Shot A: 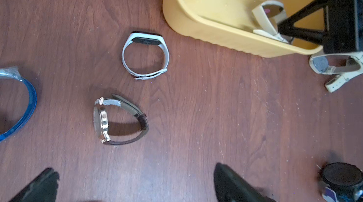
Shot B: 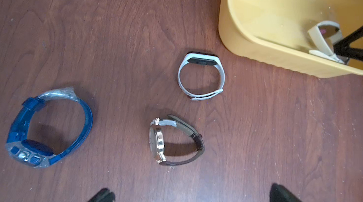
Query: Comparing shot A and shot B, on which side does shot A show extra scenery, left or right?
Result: right
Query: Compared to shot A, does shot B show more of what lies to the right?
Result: no
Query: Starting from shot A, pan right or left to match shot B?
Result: left
